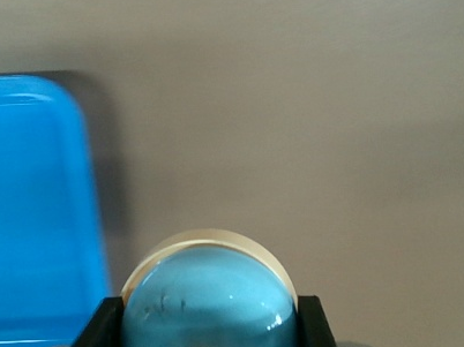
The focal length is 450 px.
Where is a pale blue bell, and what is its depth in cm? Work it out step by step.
Position in the image: (209, 326)
Opposite edges: (121, 328), (297, 328)
Apparent size = 297 - 121 = 176 px
True size ~ 5.4 cm
Depth = focal length * true size / apparent size = 450 * 5.4 / 176 = 13.8 cm
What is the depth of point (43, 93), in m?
0.299
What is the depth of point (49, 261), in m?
0.371
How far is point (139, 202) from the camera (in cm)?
36.0
